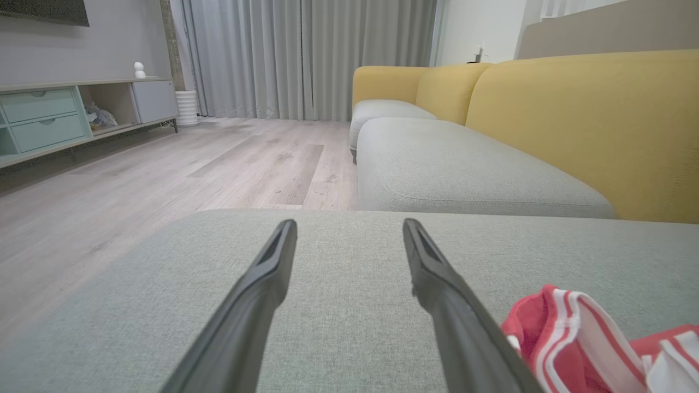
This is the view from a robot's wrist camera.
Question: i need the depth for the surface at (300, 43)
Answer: 315 cm

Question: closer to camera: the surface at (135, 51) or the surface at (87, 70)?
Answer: The surface at (87, 70)

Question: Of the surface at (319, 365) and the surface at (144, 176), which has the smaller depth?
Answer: The surface at (319, 365)

